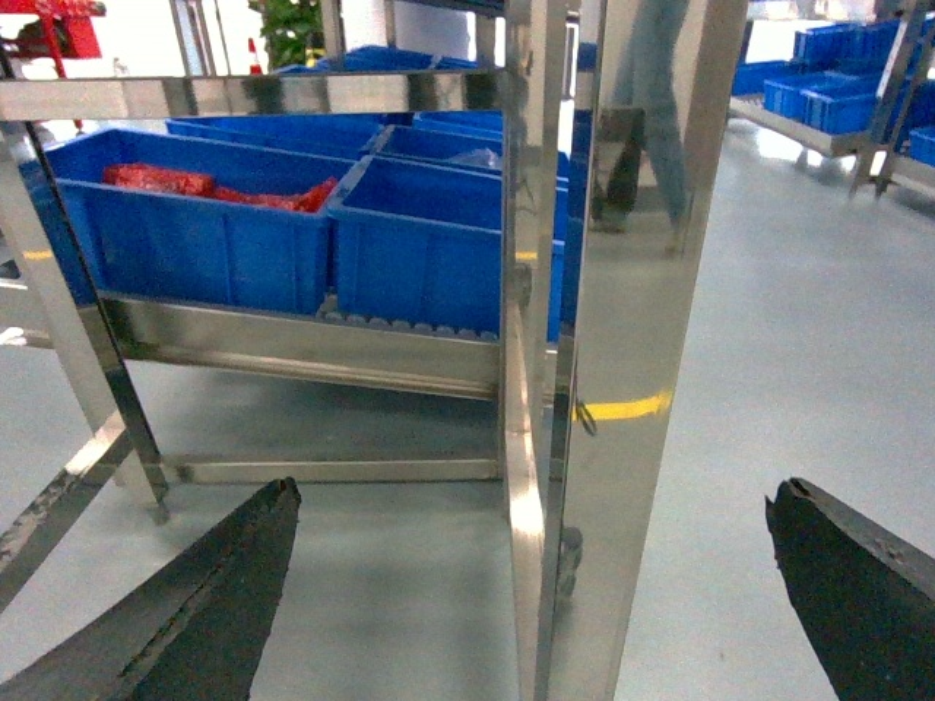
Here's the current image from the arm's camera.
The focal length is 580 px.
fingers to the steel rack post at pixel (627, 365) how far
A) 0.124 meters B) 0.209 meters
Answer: A
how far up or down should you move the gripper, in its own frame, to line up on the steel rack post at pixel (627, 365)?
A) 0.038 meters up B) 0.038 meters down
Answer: B
